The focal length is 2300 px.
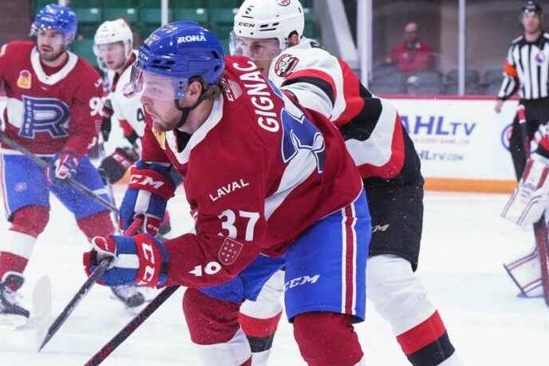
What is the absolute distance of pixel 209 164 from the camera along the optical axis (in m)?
3.89

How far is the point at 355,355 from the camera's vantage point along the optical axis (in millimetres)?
4250

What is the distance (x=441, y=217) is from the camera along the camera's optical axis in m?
12.4

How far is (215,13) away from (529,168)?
10786 millimetres

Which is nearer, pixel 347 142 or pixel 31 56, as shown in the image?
pixel 347 142

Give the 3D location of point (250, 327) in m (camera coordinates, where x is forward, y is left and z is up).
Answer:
(5.44, 0.06, -0.34)

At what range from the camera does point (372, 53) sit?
17670 mm

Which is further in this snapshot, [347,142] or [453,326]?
[453,326]

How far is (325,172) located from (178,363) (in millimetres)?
2187

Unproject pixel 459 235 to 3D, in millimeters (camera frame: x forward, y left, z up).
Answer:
(11263, -907, -258)

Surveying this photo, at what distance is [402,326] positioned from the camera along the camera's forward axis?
4988mm

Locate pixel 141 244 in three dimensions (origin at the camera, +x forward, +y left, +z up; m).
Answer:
(3.99, 0.23, -0.11)

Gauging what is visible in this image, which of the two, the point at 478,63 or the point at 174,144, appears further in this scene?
the point at 478,63

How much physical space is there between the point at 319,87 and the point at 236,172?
0.81 m

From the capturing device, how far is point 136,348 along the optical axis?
6.82m

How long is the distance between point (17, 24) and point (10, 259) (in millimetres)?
11195

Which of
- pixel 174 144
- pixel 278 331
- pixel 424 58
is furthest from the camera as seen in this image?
pixel 424 58

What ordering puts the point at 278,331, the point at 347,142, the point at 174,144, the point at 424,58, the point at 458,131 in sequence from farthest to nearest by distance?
the point at 424,58, the point at 458,131, the point at 278,331, the point at 347,142, the point at 174,144

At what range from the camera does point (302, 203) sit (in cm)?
430

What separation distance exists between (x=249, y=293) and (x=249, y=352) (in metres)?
0.14

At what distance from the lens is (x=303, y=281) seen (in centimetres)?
431

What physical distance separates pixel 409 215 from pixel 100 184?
3193 millimetres

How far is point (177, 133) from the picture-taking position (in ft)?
13.5
